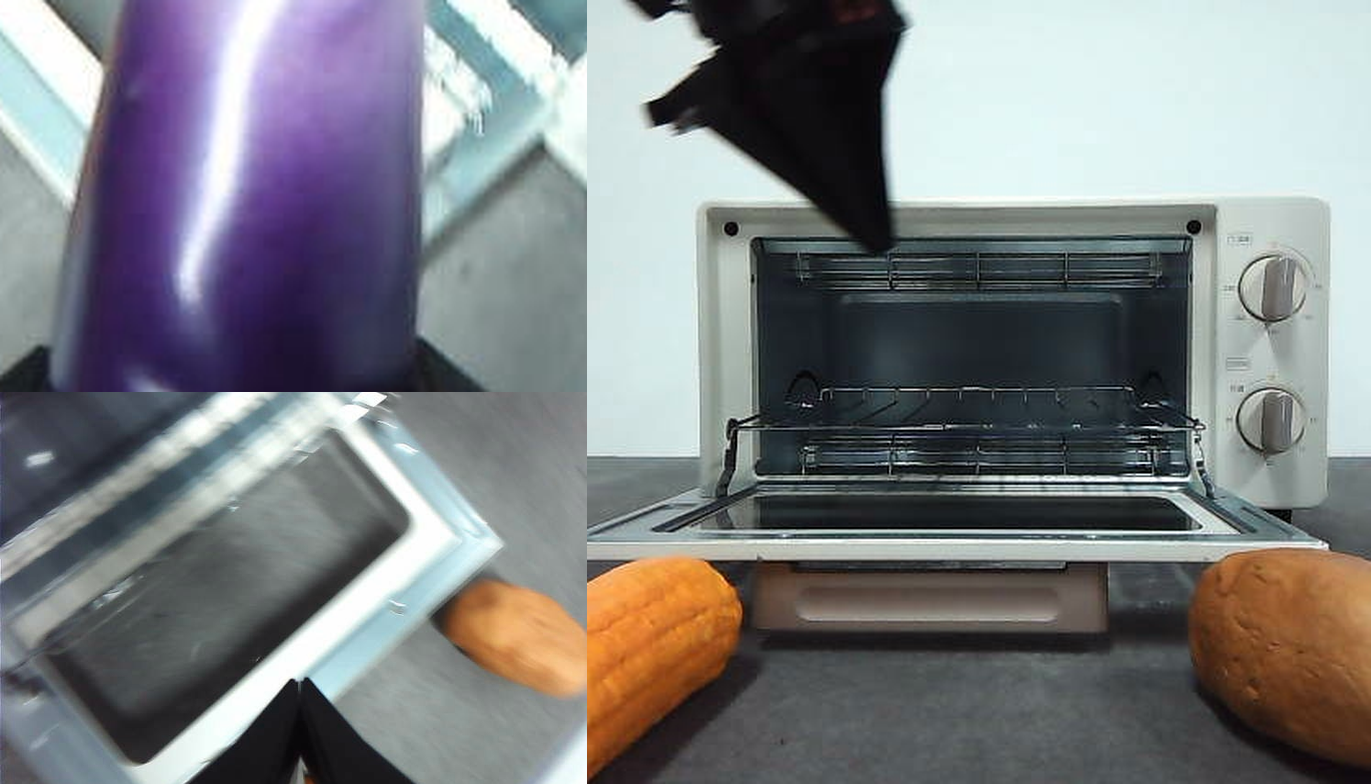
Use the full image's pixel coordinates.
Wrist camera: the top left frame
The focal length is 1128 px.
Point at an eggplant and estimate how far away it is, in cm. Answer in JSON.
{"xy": [266, 164], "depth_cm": 8.8}
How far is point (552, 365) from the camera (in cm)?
43.3
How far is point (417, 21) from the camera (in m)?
0.096
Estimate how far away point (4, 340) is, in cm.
40.6
